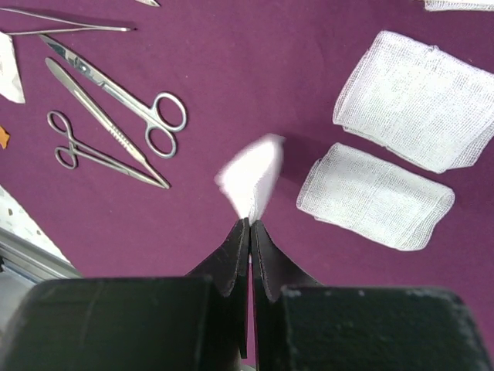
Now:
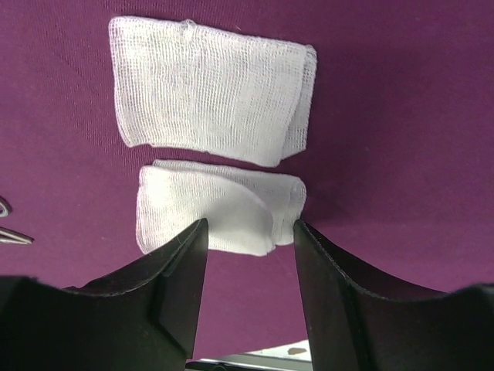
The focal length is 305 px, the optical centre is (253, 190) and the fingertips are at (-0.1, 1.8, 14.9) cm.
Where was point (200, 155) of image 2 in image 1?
[376, 148]
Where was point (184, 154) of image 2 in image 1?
[362, 144]
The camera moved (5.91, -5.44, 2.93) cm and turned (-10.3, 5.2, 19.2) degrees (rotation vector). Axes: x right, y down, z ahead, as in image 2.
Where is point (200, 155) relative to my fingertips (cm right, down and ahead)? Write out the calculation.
Match in image 1: (376, 148)
Lens distortion: small
Corrected for the turn = (376, 148) rotated by (10.3, -5.2, -19.2) degrees = (321, 58)
Shift in x = 321 - 200 = 121 px
Pixels from centre = 321 - 253 = 68 px
Depth = (focal length * move right - pixels from centre * move ahead) / shift = (305 * 5.91 - 68 * 2.93) / 121 = (1802.55 - 199.24) / 121 = 1603.31 / 121 = 13.3 cm
Right of the camera = (x - centre x) * depth / focal length = (200 - 253) * 13.3 / 305 = -2.3 cm
Down from the camera = (y - centre y) * depth / focal length = (155 - 190) * 13.3 / 305 = -1.5 cm
Offset = (right, down, depth) - fingertips = (-2.3, -1.5, 13.3) - (-0.1, 1.8, 14.9) = (-2.2, -3.3, -1.6) cm
Between the fingers? no
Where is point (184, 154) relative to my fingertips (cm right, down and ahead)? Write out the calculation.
Match in image 1: (362, 144)
Lens distortion: small
Corrected for the turn = (362, 144) rotated by (10.3, -5.2, -19.2) degrees = (306, 58)
Shift in x = 306 - 184 = 122 px
Pixels from centre = 306 - 253 = 53 px
Depth = (focal length * move right - pixels from centre * move ahead) / shift = (305 * 5.91 - 53 * 2.93) / 122 = (1802.55 - 155.29) / 122 = 1647.26 / 122 = 13.5 cm
Right of the camera = (x - centre x) * depth / focal length = (184 - 253) * 13.5 / 305 = -3.1 cm
Down from the camera = (y - centre y) * depth / focal length = (154 - 190) * 13.5 / 305 = -1.6 cm
Offset = (right, down, depth) - fingertips = (-3.1, -1.6, 13.5) - (-0.1, 1.8, 14.9) = (-3.0, -3.4, -1.4) cm
Between the fingers? no
